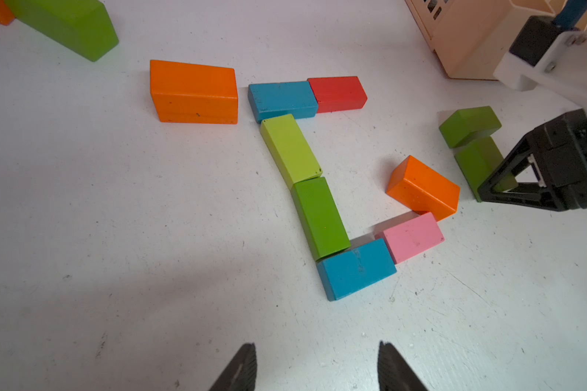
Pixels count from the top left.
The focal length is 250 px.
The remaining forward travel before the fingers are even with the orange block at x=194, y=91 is 14cm.
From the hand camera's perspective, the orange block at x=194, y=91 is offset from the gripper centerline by 8cm up.
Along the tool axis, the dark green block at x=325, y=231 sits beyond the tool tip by 11cm.
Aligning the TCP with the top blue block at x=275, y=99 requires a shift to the left.
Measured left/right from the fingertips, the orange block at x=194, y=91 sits 9cm left.
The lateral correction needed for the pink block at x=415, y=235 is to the right.
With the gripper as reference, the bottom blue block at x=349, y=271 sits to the right.
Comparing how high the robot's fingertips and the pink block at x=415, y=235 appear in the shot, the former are lower.
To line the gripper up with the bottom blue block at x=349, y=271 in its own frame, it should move 3cm right and 3cm down.
